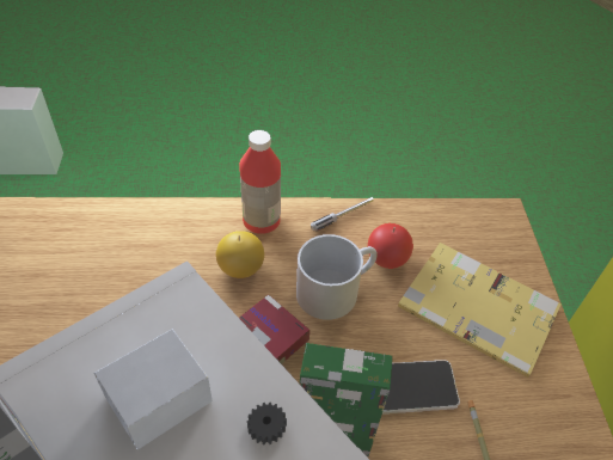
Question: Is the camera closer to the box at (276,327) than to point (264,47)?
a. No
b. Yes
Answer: b.

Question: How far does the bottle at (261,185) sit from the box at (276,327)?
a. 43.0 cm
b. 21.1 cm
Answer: b.

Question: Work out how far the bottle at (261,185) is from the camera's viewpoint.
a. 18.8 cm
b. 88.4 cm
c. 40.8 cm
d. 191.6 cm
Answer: b.

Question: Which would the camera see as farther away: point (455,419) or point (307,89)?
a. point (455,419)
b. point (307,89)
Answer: b.

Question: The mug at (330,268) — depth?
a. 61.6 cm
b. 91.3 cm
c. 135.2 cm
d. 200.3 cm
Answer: b.

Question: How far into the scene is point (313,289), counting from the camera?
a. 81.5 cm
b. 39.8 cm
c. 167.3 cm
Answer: a.

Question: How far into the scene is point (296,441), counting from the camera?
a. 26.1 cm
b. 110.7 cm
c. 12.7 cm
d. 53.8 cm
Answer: d.

